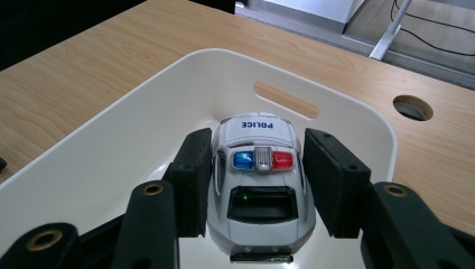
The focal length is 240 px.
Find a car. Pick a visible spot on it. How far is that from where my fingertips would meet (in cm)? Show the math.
Where the fingertips would meet: at (256, 153), depth ≈ 11.2 cm
Car: at (261, 210), depth ≈ 7.5 cm
Forward = object depth − fingertip depth = 7.5 − 11.2 = -3.7 cm
Right of the fingertips ≈ -0.1 cm
Down from the fingertips ≈ 1.5 cm
Distance = √(forward² + right² + down²) = √((-3.7)² + (-0.1)² + 1.5²) = 4.0 cm
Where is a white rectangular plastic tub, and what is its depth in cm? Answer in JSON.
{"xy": [72, 187], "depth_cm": 18.9}
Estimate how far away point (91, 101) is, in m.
0.330
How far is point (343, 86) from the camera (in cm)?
35.1
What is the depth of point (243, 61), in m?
0.237
